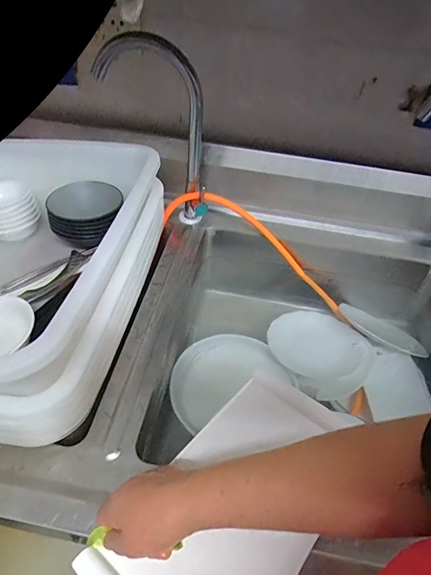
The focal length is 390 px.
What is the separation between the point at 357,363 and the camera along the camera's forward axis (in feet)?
2.486

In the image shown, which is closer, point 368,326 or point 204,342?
point 204,342

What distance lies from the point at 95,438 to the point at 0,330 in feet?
0.719

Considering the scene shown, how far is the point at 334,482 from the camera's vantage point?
296 mm

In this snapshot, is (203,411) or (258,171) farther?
(258,171)

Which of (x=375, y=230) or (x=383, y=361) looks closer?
(x=383, y=361)

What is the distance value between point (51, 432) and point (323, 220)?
0.654 meters

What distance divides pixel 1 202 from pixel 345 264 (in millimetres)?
714

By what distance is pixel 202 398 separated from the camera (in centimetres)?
70.6

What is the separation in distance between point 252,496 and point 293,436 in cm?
21.8

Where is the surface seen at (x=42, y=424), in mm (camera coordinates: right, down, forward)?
(-196, 156, 441)

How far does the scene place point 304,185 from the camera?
0.795m

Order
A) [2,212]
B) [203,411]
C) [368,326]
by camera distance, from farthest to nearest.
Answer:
[368,326] → [2,212] → [203,411]

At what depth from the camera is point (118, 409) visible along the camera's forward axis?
20.31 inches

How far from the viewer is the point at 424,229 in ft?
2.683

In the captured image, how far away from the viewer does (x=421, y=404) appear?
701mm

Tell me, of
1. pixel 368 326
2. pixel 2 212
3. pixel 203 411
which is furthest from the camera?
pixel 368 326

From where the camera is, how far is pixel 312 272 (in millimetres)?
876

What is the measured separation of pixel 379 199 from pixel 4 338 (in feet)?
2.402

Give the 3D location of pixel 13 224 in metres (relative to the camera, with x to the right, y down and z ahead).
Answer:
(-0.403, -0.126, 0.781)

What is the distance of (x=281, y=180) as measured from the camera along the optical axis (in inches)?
31.65

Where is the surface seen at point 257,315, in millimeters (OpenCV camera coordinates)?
(93, 62, 868)

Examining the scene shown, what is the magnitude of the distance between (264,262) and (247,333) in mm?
164
